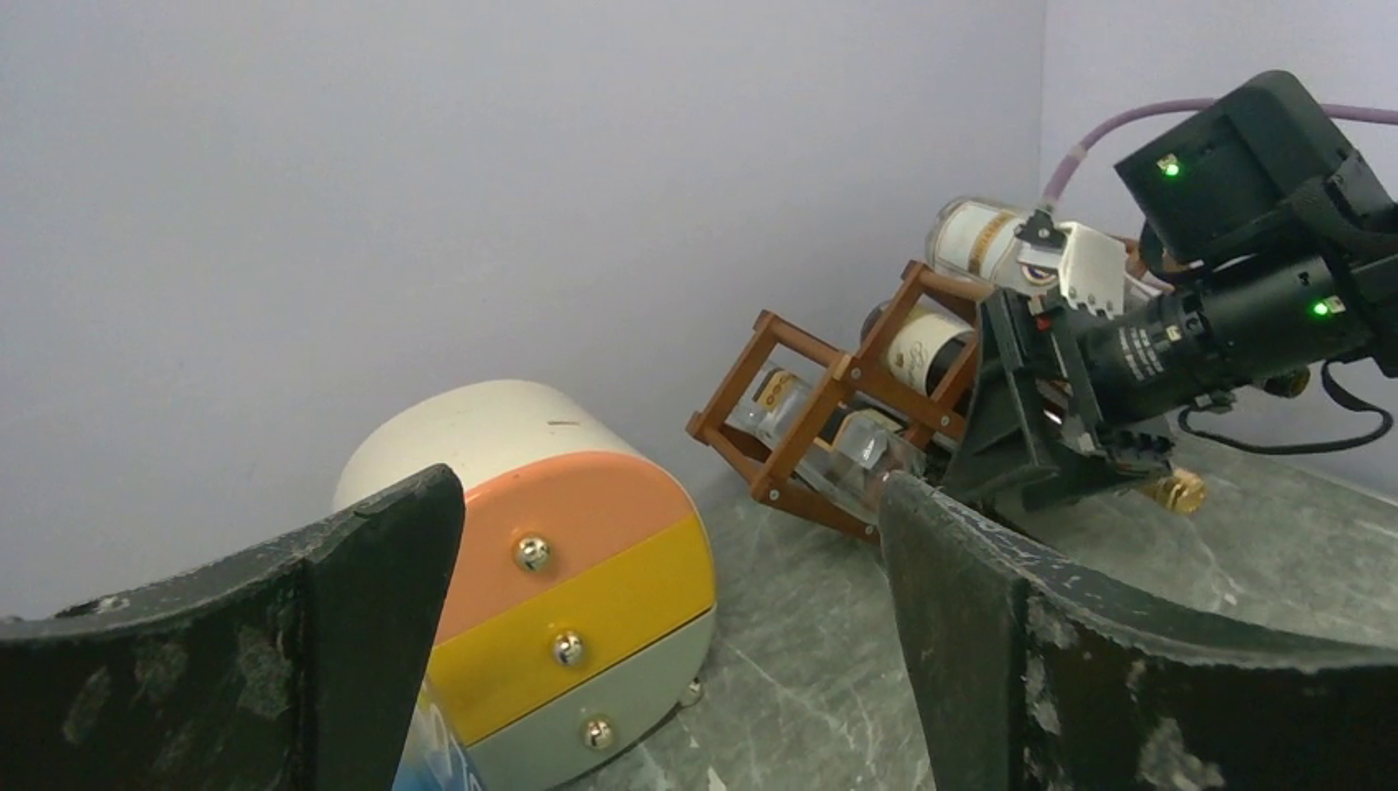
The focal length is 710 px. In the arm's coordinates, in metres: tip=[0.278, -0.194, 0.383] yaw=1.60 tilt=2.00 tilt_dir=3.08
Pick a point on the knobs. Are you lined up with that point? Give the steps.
Knobs: at (533, 552)
Spot straight below the gripper: below the picture
Offset right in the picture ≈ -0.115 m
Offset up in the picture ≈ 0.198 m
Picture right, in the arm's axes = (cos(yaw), sin(yaw)) = (cos(1.60), sin(1.60)) = (-0.029, 1.000)
Picture up, in the arm's axes = (-sin(yaw), cos(yaw)) = (-1.000, -0.029)
Move = offset right * picture right + offset up * picture up = -0.115 * (-0.029, 1.000) + 0.198 * (-1.000, -0.029) = (-0.195, -0.121) m
New position = tip + move = (0.278, -0.194) + (-0.195, -0.121) = (0.083, -0.315) m
Distance to move = sqrt((-0.195)^2 + (-0.121)^2) = 0.229 m
Lined up (within 0.02 m)? 0.229 >= 0.02, so no
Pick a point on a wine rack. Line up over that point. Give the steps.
Wine rack: at (826, 404)
Spot straight below the gripper: below the picture
Offset right in the picture ≈ 0.072 m
Offset up in the picture ≈ 0.329 m
Picture right, in the arm's axes = (cos(yaw), sin(yaw)) = (cos(1.60), sin(1.60)) = (-0.029, 1.000)
Picture up, in the arm's axes = (-sin(yaw), cos(yaw)) = (-1.000, -0.029)
Move = offset right * picture right + offset up * picture up = 0.072 * (-0.029, 1.000) + 0.329 * (-1.000, -0.029) = (-0.331, 0.062) m
New position = tip + move = (0.278, -0.194) + (-0.331, 0.062) = (-0.053, -0.132) m
Distance to move = sqrt((-0.331)^2 + 0.062^2) = 0.337 m
Already lined up (within 0.02 m)? 0.337 >= 0.02, so no
